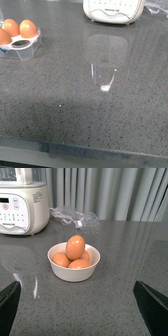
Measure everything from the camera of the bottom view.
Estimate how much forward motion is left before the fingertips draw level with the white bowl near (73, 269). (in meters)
0.145 meters.

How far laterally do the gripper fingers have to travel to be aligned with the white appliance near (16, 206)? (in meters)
Left 0.158 meters.

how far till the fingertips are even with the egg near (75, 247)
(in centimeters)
19.2 centimeters.

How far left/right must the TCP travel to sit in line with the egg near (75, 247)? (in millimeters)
Right 17 millimeters.

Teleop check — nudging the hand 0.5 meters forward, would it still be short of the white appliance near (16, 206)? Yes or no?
No.

